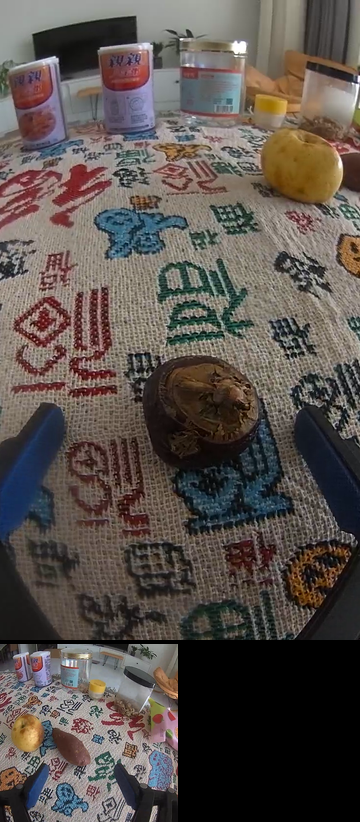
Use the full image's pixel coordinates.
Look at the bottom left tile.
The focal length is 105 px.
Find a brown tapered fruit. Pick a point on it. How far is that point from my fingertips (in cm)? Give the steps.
Where the fingertips would meet: at (81, 766), depth ≈ 12.9 cm
Brown tapered fruit: at (71, 747), depth ≈ 16.1 cm
Forward = object depth - fingertip depth = 16.1 - 12.9 = 3.2 cm
Right of the fingertips ≈ -1.6 cm
Down from the fingertips ≈ -2.1 cm
Total distance = √(forward² + right² + down²) = √(3.2² + (-1.6)² + (-2.1)²) = 4.1 cm
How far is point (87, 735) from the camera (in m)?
0.21
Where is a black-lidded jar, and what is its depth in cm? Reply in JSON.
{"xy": [135, 693], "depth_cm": 20.5}
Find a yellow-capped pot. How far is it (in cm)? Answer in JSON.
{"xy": [96, 689], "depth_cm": 25.5}
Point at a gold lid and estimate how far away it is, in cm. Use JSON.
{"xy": [76, 655], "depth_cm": 20.4}
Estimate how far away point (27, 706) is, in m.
0.25
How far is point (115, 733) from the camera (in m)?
0.22
